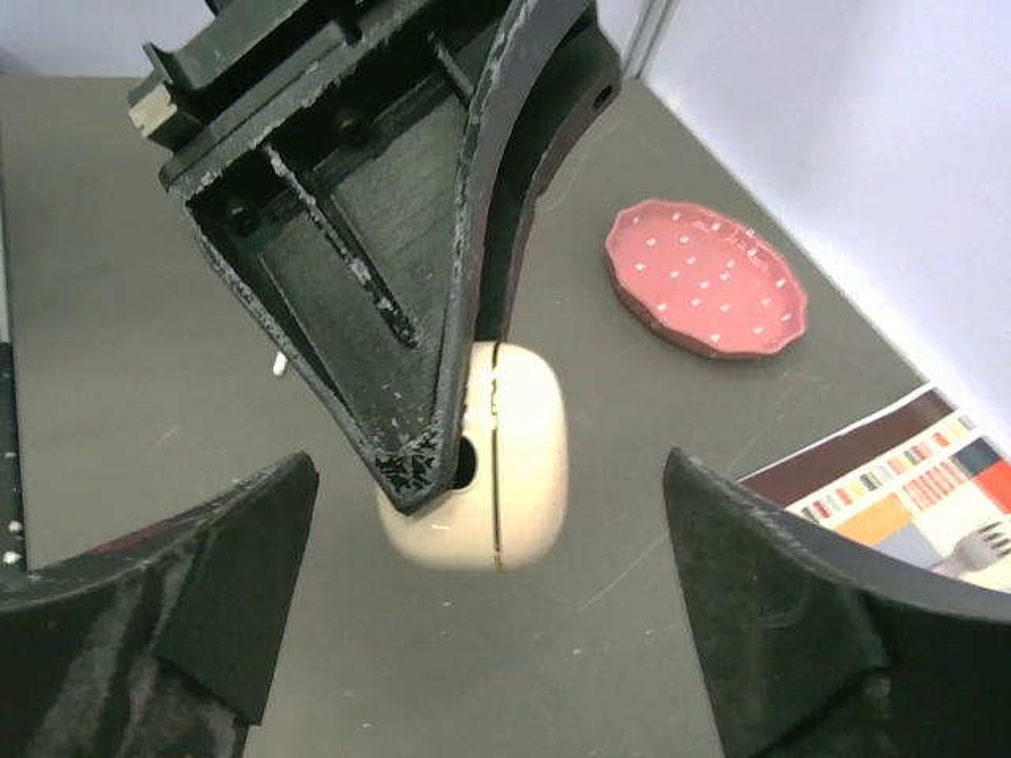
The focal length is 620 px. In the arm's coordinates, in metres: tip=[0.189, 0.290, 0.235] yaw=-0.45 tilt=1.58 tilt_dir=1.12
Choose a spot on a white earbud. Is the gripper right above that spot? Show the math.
White earbud: at (499, 520)
Going straight down, the gripper lands at: (489, 468)
Offset right in the picture: about 0.002 m
Offset up in the picture: about -0.016 m
Picture right, in the arm's axes = (cos(yaw), sin(yaw)) = (cos(-0.45), sin(-0.45)) = (0.900, -0.435)
Picture up, in the arm's axes = (-sin(yaw), cos(yaw)) = (0.435, 0.900)
Move = offset right * picture right + offset up * picture up = 0.002 * (0.900, -0.435) + (-0.016) * (0.435, 0.900) = (-0.005, -0.015) m
Goal = tip + move = (0.189, 0.290) + (-0.005, -0.015) = (0.184, 0.275) m
Distance to move = sqrt((-0.005)^2 + (-0.015)^2) = 0.016 m
Lined up (within 0.02 m)? 0.016 < 0.02, so yes
